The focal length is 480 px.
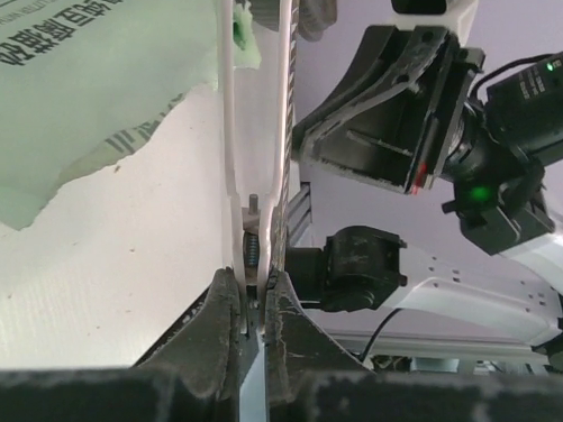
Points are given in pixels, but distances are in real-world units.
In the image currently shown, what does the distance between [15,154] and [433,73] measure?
24.4cm

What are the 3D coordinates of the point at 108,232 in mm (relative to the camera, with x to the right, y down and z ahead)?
(-101, 13, 276)

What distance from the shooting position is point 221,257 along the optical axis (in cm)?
43.5

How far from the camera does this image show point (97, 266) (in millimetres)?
264

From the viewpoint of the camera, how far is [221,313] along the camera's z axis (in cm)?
10.3

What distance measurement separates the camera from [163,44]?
17.9 cm

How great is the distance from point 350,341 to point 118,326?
68.7cm

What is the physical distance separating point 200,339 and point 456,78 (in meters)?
0.264

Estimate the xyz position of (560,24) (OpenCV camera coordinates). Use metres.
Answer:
(0.404, -0.272, 0.720)

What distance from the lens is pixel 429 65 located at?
29.3 cm

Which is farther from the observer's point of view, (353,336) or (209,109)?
(353,336)

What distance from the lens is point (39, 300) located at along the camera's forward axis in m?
0.220

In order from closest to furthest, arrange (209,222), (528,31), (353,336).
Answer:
(209,222) < (528,31) < (353,336)

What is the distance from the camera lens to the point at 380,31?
0.311 m

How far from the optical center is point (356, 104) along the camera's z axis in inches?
10.72

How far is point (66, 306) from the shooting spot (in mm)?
238

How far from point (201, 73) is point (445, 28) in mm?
178

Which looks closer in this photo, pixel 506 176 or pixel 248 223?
pixel 248 223

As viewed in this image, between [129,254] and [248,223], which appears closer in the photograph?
[248,223]

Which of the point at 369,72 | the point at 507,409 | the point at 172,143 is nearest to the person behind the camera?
the point at 507,409

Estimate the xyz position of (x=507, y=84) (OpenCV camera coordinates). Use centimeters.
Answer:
(15.6, -8.8, 34.1)

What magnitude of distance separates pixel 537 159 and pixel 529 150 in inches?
0.57

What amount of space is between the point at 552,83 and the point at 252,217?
282 mm
